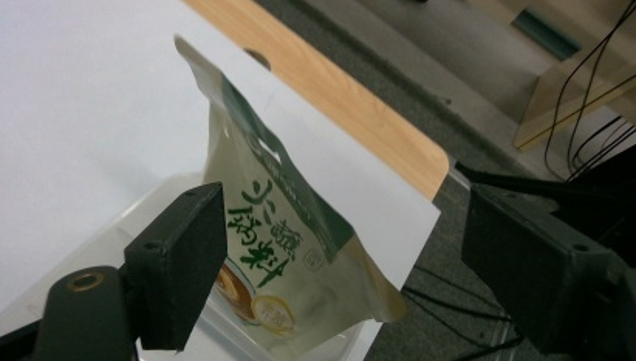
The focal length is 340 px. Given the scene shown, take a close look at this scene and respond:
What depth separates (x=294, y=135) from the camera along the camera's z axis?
321 millimetres

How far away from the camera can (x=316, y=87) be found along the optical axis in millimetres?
384

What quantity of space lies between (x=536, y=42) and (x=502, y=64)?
530 millimetres

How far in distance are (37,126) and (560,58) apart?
53.24 inches

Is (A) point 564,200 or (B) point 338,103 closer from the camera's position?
(B) point 338,103

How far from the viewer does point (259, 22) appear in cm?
40.1

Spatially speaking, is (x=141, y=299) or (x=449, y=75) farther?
(x=449, y=75)

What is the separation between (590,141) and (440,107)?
0.63 meters

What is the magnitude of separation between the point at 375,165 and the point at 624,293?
0.919 ft

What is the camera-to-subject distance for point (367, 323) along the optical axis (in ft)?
0.86

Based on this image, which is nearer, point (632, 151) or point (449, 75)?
point (632, 151)

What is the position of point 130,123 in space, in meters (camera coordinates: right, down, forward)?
(-0.156, -0.048, 0.277)

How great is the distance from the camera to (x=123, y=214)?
0.800ft

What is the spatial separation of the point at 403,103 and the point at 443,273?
2.083 feet

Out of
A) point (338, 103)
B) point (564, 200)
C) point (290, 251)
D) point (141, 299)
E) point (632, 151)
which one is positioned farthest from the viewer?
point (564, 200)

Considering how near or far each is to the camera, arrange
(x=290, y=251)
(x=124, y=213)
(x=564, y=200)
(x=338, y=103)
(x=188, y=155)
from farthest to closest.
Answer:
(x=564, y=200) → (x=338, y=103) → (x=188, y=155) → (x=124, y=213) → (x=290, y=251)

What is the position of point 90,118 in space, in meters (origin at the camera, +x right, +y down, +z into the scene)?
(-0.184, -0.050, 0.268)

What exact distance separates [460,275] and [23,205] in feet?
3.56

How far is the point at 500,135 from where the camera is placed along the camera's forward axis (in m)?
1.37

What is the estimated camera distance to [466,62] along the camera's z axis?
151.3 centimetres

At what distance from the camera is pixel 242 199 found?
0.572 ft

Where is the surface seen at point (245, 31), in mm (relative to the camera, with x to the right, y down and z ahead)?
(-84, -172, 388)

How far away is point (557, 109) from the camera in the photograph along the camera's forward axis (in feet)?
3.97
